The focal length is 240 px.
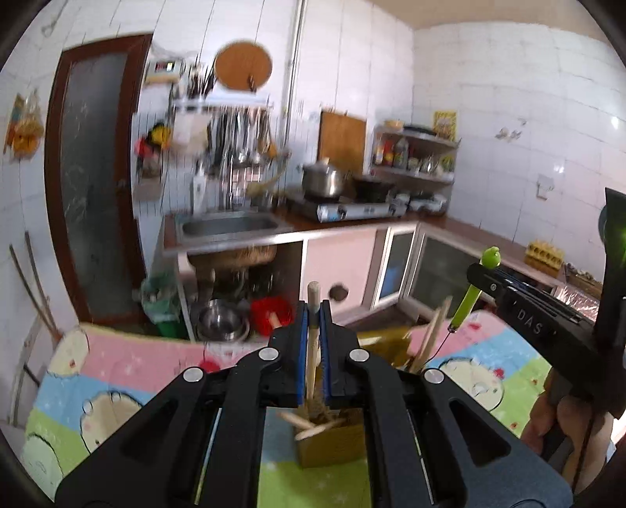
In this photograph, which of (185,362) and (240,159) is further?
(240,159)

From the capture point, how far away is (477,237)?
137.4 centimetres

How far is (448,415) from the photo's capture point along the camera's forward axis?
0.05 m

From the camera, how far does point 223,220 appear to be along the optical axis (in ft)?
3.82

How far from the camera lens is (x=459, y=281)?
4.433 ft

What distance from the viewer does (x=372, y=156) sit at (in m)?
1.88

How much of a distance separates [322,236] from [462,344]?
2.858 feet

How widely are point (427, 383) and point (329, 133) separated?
1750 millimetres

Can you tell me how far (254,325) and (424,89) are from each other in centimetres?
246.9

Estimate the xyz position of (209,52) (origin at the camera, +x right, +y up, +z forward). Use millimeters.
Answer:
(-597, 1138, 955)

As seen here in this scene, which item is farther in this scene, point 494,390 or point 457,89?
point 457,89

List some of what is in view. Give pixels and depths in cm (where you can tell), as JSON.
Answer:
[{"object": "dark door", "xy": [90, 176]}, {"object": "yellow utensil holder", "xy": [333, 442], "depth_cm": 17.9}, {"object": "sink", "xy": [231, 227], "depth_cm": 107.9}, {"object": "wooden chopstick", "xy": [312, 340]}, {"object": "green fork", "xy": [468, 303], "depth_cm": 17.6}, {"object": "pot", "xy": [323, 182], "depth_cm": 126.6}]

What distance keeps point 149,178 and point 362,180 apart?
1.24 m

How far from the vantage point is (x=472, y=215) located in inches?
66.61

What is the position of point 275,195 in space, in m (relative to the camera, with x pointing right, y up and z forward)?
(-0.228, 0.329, 1.446)

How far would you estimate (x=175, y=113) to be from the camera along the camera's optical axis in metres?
0.94

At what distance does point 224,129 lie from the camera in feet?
3.82

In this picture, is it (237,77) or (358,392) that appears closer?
(358,392)
